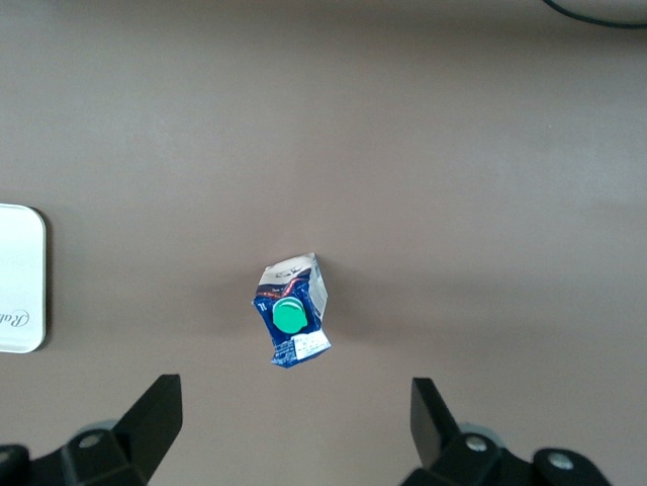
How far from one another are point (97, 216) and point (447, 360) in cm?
55.9

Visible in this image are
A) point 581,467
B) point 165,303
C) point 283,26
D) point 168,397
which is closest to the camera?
point 581,467

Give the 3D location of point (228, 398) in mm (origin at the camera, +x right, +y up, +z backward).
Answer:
(-149, -236, -597)

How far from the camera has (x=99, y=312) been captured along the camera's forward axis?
58.0cm

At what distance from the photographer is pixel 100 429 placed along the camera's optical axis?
11.4 centimetres

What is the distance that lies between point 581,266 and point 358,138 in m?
0.381

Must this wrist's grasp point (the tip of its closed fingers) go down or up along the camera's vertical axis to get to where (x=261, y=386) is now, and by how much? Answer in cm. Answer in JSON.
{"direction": "down", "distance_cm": 15.6}

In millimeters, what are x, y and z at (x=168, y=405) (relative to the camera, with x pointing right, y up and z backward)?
(-56, -57, -138)

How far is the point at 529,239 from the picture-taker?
1.870 feet

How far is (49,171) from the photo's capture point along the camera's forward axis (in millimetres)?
554

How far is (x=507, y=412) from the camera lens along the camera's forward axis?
1.974ft

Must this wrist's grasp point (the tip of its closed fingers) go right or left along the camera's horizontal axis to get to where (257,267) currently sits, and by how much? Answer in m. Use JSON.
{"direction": "left", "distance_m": 0.090}

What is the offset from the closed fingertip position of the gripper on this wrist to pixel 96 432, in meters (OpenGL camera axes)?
(-0.058, 0.003, 0.047)

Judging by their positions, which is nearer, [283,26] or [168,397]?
[168,397]

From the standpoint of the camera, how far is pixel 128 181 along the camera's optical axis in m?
0.557

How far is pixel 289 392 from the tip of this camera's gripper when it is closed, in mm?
466

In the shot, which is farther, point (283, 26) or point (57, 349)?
point (57, 349)

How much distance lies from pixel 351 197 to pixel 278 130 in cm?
14.0

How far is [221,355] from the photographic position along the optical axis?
1.932 feet

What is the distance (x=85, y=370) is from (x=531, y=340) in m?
0.679

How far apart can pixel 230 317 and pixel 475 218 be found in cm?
38.7

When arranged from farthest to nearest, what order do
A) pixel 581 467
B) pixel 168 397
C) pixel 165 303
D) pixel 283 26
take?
pixel 165 303 → pixel 283 26 → pixel 168 397 → pixel 581 467

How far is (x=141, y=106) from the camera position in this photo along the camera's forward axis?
1.784ft

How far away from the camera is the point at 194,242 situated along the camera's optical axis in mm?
568

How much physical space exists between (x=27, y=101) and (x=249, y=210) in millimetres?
342

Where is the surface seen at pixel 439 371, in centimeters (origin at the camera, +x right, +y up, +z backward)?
(17.2, -19.2, -59.3)

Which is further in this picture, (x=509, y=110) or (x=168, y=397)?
(x=509, y=110)
